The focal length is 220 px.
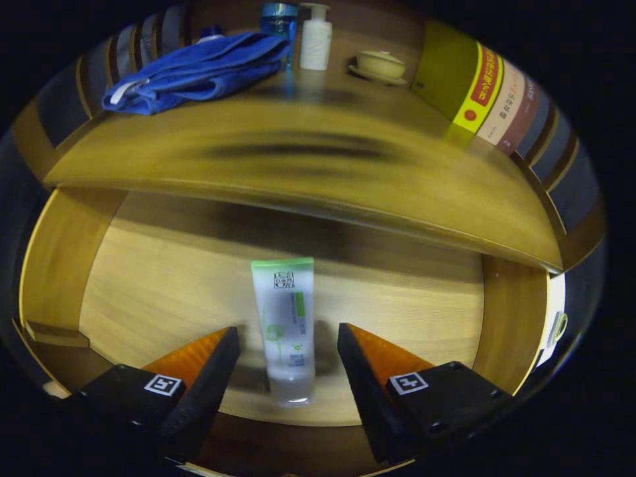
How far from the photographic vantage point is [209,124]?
0.379ft

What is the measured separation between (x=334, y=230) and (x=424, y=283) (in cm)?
12.2

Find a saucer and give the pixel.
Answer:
(383, 79)

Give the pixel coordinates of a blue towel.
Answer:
(199, 69)

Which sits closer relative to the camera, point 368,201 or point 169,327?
point 368,201

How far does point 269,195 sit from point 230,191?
0.062 feet

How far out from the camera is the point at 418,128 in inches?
5.76

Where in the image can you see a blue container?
(278, 20)

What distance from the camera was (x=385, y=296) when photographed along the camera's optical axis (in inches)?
7.98

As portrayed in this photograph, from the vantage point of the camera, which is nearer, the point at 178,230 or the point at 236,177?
the point at 236,177

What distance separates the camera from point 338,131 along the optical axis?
0.121 metres

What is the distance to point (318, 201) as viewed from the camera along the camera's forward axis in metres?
0.092

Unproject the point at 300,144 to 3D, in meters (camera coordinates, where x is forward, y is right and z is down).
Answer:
(0.110, -0.008, -0.060)

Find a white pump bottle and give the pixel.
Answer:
(316, 40)

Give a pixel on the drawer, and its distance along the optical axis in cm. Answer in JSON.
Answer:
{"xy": [172, 278], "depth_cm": 17.9}

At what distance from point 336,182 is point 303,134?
0.159ft

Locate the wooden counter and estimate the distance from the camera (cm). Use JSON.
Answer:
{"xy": [291, 172], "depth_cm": 9.7}

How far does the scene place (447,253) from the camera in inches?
9.49

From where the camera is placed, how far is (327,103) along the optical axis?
0.146m

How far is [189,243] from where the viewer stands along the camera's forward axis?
20.0 centimetres

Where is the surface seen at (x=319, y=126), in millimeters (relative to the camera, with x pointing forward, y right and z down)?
(123, 3, -83)

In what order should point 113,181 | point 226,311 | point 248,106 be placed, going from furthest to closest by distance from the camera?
point 226,311 → point 248,106 → point 113,181

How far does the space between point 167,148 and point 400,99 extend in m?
0.239
